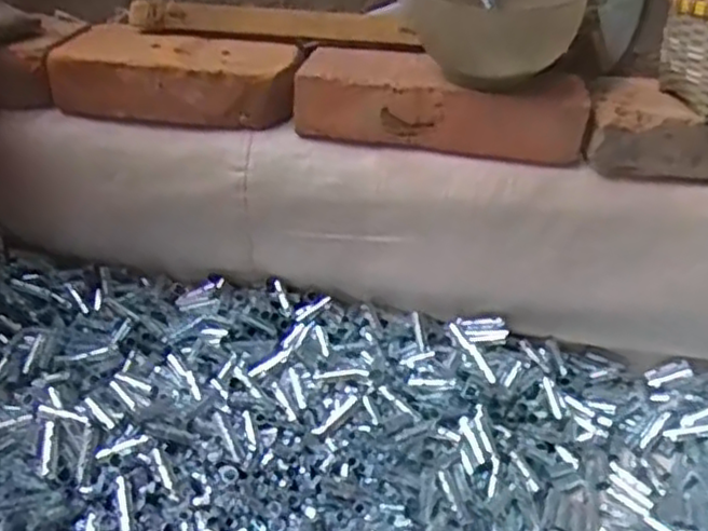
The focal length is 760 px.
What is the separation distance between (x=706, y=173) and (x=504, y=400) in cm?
24.3

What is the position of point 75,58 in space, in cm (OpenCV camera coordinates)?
(-24.4, -18.1, 65.5)

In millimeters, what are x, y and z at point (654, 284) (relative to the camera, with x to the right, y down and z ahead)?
(261, 17, 678)

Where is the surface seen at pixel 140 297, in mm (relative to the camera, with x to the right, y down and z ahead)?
(-212, 32, 744)

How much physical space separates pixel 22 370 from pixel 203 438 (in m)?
0.225

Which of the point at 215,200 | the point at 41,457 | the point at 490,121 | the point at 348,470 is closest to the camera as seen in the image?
the point at 41,457

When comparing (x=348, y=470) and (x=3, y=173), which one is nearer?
(x=348, y=470)

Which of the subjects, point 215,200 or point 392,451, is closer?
point 392,451

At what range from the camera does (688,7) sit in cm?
56.1

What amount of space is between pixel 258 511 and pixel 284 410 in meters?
0.097

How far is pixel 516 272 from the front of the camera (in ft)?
2.215

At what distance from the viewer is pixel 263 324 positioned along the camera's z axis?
2.316 feet

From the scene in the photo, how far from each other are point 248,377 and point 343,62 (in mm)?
280

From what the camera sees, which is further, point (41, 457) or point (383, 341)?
point (383, 341)

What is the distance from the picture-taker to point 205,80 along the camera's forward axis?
64.6 cm

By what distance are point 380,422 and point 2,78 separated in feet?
1.495

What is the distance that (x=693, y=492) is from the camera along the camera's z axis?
2.013 feet

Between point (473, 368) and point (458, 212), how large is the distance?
13.6 cm

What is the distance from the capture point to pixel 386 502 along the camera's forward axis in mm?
562

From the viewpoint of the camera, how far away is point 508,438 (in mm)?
641

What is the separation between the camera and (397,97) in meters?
0.629

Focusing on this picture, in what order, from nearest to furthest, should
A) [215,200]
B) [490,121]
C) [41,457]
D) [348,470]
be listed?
1. [41,457]
2. [348,470]
3. [490,121]
4. [215,200]

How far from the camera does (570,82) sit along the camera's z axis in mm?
641
